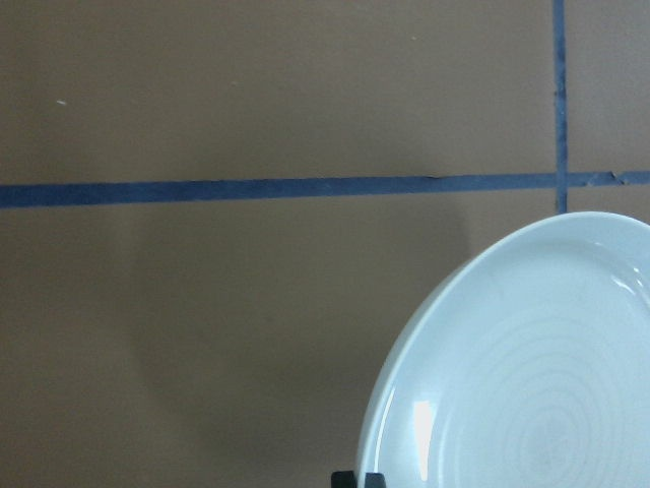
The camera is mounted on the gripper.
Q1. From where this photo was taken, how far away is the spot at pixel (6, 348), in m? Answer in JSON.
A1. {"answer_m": 0.199}

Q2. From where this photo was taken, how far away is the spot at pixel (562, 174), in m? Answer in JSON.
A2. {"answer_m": 0.310}

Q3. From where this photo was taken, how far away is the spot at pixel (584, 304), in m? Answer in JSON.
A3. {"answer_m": 0.203}

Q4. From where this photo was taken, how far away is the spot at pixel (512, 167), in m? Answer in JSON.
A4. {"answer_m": 0.294}

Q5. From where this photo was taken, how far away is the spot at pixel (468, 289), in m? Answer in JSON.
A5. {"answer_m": 0.182}

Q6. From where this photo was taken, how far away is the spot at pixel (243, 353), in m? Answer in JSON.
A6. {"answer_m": 0.237}

